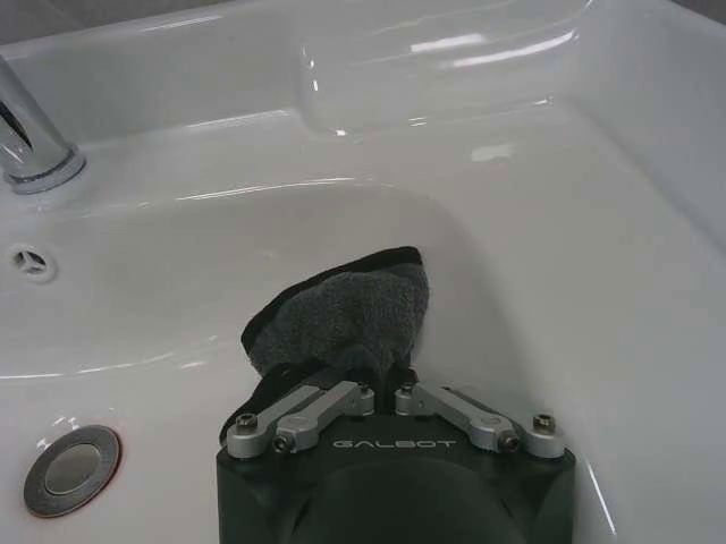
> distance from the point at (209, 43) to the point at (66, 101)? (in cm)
10.5 centimetres
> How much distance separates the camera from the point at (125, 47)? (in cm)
28.1 centimetres
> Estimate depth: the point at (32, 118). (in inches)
11.1 inches
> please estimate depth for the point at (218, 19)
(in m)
0.284 metres
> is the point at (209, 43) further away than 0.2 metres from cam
yes
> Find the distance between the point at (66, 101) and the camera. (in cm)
29.6 centimetres
